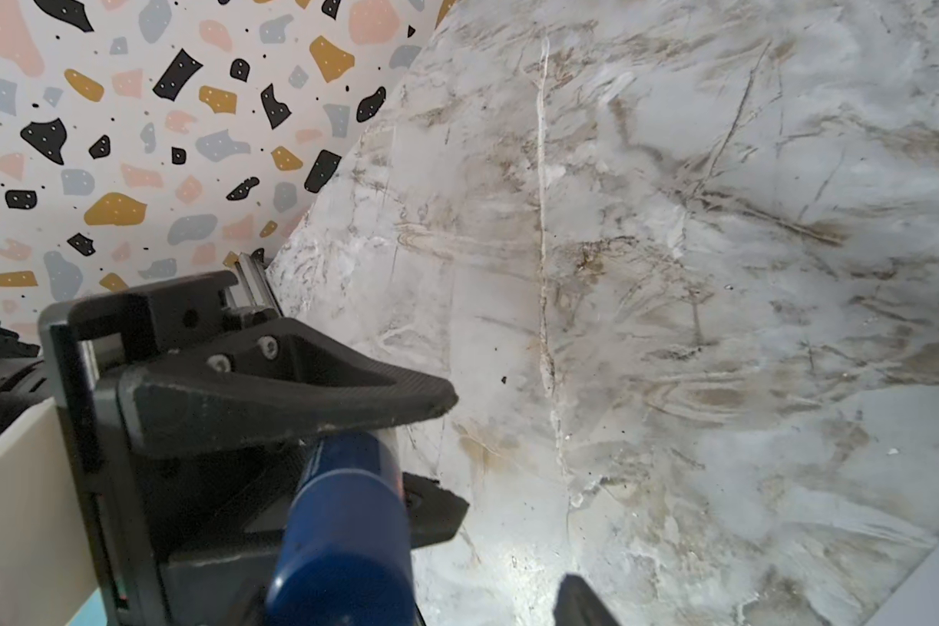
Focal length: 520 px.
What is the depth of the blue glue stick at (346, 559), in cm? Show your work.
True size ≈ 2.3 cm
Endpoints: (276, 564), (410, 555)
Apparent size = √((410 − 276)² + (564 − 555)²) = 134 px
Distance from the camera = focal length × true size ÷ apparent size = 520 × 2.3 ÷ 134 = 8.9 cm
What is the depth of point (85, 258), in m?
0.60
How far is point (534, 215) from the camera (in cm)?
40.4
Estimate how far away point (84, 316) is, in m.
0.14
